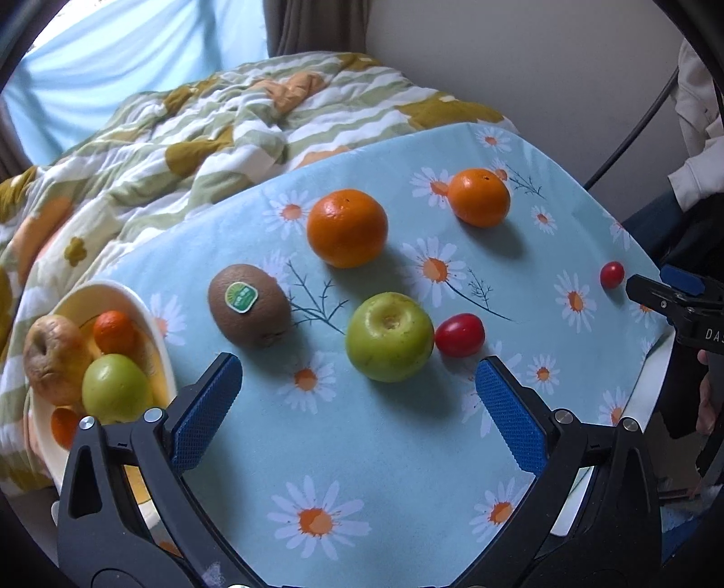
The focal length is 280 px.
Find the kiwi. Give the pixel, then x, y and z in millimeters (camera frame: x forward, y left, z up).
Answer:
(249, 305), at (156, 66, -17)

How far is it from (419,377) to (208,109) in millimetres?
884

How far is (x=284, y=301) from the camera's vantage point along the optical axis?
0.172 m

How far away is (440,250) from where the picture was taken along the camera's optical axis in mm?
229

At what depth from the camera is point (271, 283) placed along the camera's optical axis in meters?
0.174

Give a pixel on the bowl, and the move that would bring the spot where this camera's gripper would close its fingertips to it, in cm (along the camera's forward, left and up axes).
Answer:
[153, 326], offset (1.1, 13.3, 0.3)

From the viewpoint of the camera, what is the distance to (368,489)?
0.457ft

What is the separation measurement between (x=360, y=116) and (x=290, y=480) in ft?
2.357

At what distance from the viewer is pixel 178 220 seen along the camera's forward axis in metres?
0.438

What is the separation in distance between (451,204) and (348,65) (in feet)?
2.958

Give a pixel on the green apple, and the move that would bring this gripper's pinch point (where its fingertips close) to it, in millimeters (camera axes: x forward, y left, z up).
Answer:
[388,337], offset (14, -15, 3)

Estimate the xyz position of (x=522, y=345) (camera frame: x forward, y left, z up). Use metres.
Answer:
(0.192, -0.130, -0.055)

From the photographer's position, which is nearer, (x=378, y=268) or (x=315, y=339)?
(x=315, y=339)

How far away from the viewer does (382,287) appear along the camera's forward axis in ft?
0.683

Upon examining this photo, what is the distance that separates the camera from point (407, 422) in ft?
0.535

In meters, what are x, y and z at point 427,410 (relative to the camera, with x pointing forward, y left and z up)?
(0.167, -0.045, -0.089)

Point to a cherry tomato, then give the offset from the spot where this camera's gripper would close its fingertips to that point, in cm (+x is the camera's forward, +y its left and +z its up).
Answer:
(459, 334), offset (3.9, -6.5, -0.3)

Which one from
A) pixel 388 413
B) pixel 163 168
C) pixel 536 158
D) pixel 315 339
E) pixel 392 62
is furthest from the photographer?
pixel 392 62

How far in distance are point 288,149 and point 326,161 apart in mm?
354

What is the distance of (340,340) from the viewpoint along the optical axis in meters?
0.187

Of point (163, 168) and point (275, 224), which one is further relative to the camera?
point (163, 168)
